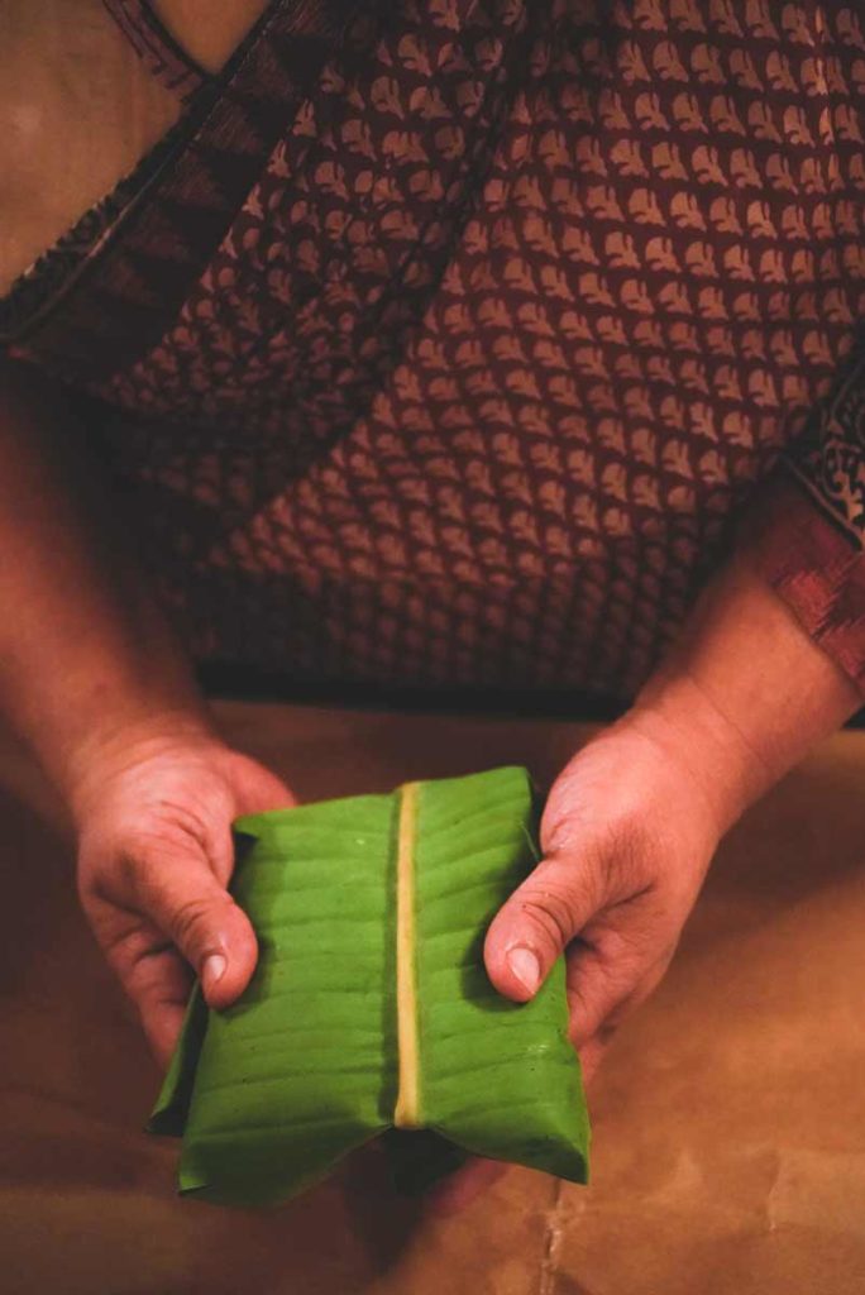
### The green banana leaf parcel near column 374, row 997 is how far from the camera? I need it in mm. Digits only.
674

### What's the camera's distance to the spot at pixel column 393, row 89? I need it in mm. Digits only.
731

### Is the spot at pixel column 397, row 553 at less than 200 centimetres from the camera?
Yes

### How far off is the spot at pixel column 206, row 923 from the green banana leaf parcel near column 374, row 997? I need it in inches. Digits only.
2.7

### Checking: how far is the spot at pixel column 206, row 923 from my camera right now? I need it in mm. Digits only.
692

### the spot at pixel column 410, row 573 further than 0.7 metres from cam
Yes

